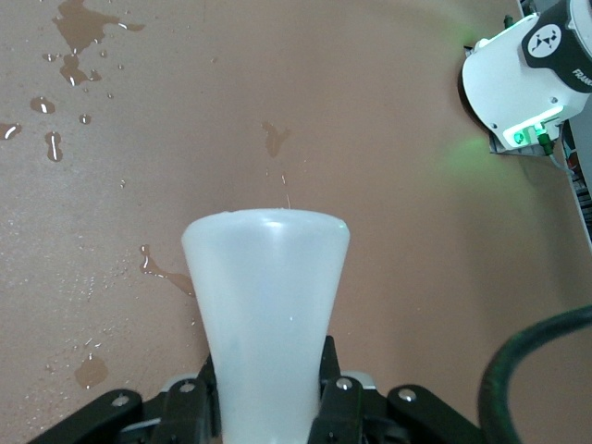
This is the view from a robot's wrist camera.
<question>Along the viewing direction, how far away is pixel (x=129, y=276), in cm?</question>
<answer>Around 28.7 centimeters</answer>
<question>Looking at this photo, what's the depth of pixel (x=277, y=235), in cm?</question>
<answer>Around 11.5 centimeters</answer>
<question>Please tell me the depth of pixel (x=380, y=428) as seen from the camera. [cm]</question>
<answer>Around 10.4 centimeters</answer>
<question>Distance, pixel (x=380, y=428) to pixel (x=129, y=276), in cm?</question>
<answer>Around 24.4 centimeters</answer>
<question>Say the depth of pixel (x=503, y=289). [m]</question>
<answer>Around 0.482 meters</answer>
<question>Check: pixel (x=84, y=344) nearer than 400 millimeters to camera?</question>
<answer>Yes</answer>
